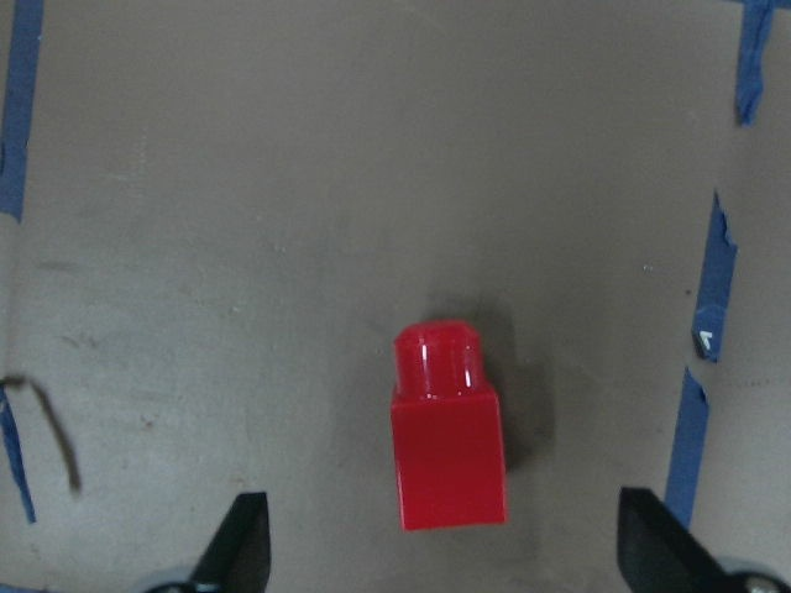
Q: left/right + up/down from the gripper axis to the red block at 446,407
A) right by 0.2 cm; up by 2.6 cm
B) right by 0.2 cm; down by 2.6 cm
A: A
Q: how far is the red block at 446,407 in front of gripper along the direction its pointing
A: 0.6 cm
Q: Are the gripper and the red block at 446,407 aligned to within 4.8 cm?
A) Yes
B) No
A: A
